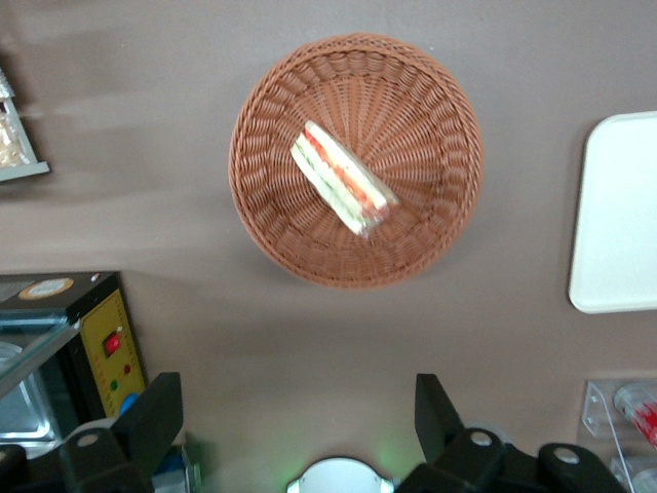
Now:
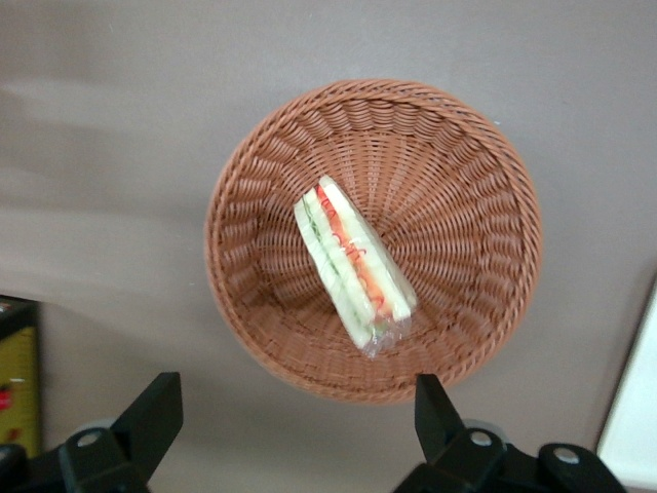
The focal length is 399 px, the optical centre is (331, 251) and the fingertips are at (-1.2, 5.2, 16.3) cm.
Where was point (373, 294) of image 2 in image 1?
[358, 194]
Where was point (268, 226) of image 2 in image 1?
[275, 171]
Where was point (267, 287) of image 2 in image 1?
[285, 218]
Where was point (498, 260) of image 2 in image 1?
[453, 156]
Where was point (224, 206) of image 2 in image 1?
[239, 161]
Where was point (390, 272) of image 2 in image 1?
[369, 178]
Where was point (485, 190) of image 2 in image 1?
[431, 104]
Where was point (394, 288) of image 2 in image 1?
[373, 188]
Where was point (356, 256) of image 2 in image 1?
[342, 172]
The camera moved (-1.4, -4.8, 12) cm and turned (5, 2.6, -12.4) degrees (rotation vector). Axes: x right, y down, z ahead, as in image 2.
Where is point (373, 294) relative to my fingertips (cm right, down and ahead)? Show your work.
In image 1: (358, 194)
Lens distortion: small
Corrected for the turn = (358, 194) rotated by (-5, -2.6, 12.4) degrees = (348, 234)
Parallax in y = 234 - 294 = -60 px
Pixels from centre = 234 - 251 = -17 px
Depth = (focal length * move down - pixels from centre * move ahead) / parallax = (399 * (-4.8) - (-17) * 12) / (-60) = (-1915.2 - (-204)) / (-60) = -1711.2 / (-60) = 28.5 cm
Right of the camera = (x - centre x) * depth / focal length = (373 - 331) * 28.5 / 399 = 3.0 cm
Down from the camera = (y - centre y) * depth / focal length = (294 - 251) * 28.5 / 399 = 3.1 cm
Offset = (right, down, depth) - fingertips = (3.0, 3.1, 28.5) - (-1.2, 5.2, 16.3) = (4.2, -2.1, 12.2) cm
Between the fingers? no
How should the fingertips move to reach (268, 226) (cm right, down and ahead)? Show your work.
In image 1: (275, 171)
Lens distortion: small
Corrected for the turn = (275, 171) rotated by (-5, -2.6, 12.4) degrees = (272, 194)
Parallax in y = 194 - 226 = -32 px
Pixels from centre = 194 - 251 = -57 px
Depth = (focal length * move down - pixels from centre * move ahead) / parallax = (399 * (-4.8) - (-57) * 12) / (-32) = (-1915.2 - (-684)) / (-32) = -1231.2 / (-32) = 38.5 cm
Right of the camera = (x - centre x) * depth / focal length = (268 - 331) * 38.5 / 399 = -6.1 cm
Down from the camera = (y - centre y) * depth / focal length = (226 - 251) * 38.5 / 399 = -2.4 cm
Offset = (right, down, depth) - fingertips = (-6.1, -2.4, 38.5) - (-1.2, 5.2, 16.3) = (-4.9, -7.6, 22.2) cm
Between the fingers? no
